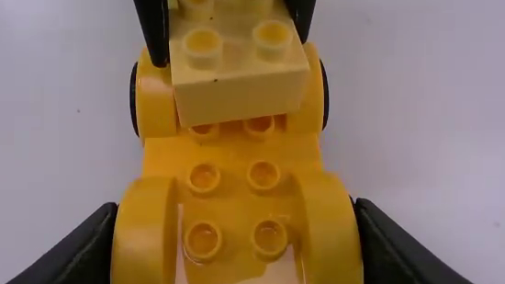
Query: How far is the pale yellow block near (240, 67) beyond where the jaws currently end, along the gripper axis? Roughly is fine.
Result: 1 cm
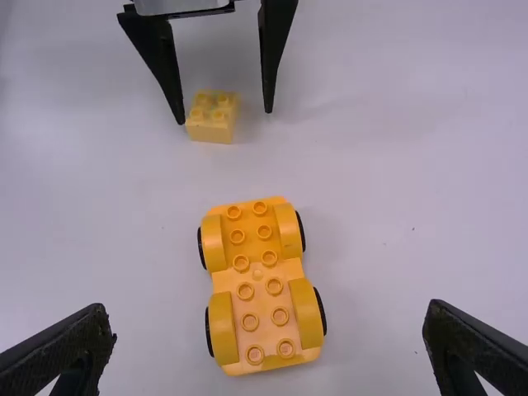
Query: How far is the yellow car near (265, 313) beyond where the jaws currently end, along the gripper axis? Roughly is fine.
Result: 5 cm
